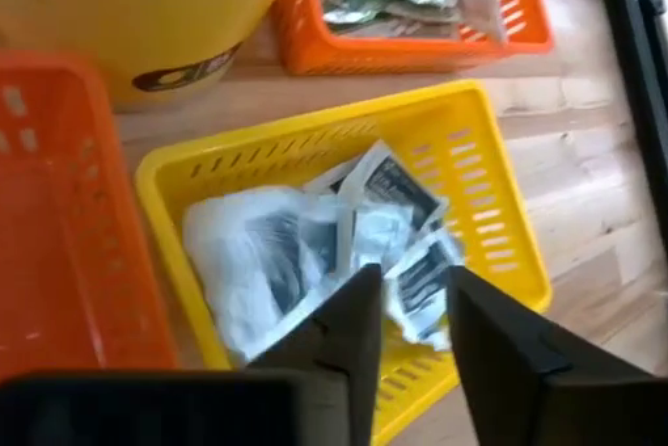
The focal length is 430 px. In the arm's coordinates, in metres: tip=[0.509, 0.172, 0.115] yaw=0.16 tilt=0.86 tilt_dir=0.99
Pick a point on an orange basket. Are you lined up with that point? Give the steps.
Orange basket: pixel (316, 51)
Spot straight below the gripper: (297, 297)
Offset right in the picture ≈ -0.004 m
Offset up in the picture ≈ 0.095 m
Picture right, in the arm's axes = (cos(yaw), sin(yaw)) = (cos(0.16), sin(0.16)) = (0.987, 0.159)
Picture up, in the arm's axes = (-sin(yaw), cos(yaw)) = (-0.159, 0.987)
Move = offset right × picture right + offset up × picture up = -0.004 × (0.987, 0.159) + 0.095 × (-0.159, 0.987) = (-0.019, 0.093) m
Target = tip + move = (0.509, 0.172) + (-0.019, 0.093) = (0.490, 0.265) m
Length of the move = √((-0.019)² + 0.093²) = 0.095 m
Lined up (within 0.02 m)? 0.095 ≥ 0.02, so no
